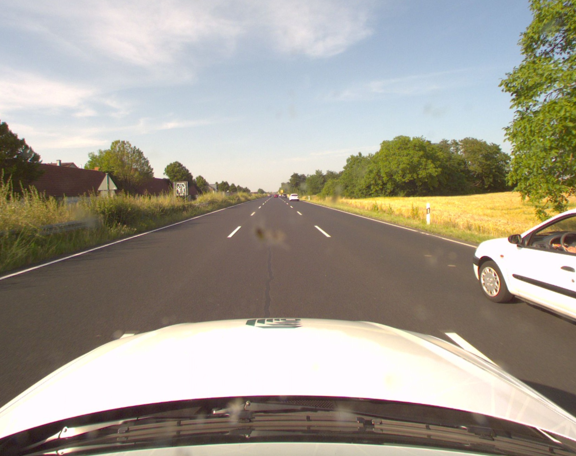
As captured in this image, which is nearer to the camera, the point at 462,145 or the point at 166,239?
the point at 166,239

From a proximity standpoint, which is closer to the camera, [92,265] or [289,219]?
[92,265]

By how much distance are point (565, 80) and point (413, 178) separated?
48998 millimetres

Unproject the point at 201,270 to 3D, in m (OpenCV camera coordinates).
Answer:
(-1.79, 0.84, 6.92)

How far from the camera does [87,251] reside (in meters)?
9.06

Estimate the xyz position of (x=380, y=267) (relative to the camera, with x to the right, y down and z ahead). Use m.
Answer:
(1.82, 0.75, 6.93)

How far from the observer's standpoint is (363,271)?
6699 mm

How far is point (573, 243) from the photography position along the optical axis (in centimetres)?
364

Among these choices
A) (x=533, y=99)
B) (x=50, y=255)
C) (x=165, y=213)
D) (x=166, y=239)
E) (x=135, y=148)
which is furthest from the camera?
(x=135, y=148)

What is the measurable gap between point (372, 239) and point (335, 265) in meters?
4.16

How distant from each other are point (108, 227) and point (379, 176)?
57.3 meters

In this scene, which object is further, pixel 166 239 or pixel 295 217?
pixel 295 217

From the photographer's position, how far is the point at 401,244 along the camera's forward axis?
9983 millimetres

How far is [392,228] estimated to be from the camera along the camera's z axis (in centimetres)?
1437

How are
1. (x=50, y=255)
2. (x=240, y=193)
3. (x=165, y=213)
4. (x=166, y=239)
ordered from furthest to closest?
(x=240, y=193), (x=165, y=213), (x=166, y=239), (x=50, y=255)

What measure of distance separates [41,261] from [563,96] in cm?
1259

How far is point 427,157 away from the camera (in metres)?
57.4

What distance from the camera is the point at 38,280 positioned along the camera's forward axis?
19.6ft

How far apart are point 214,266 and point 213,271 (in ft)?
1.08

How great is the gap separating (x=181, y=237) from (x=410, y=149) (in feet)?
174

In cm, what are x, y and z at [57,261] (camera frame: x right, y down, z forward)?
(-532, 76, 754)

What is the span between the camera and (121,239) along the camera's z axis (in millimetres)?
11199

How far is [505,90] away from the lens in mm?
8604
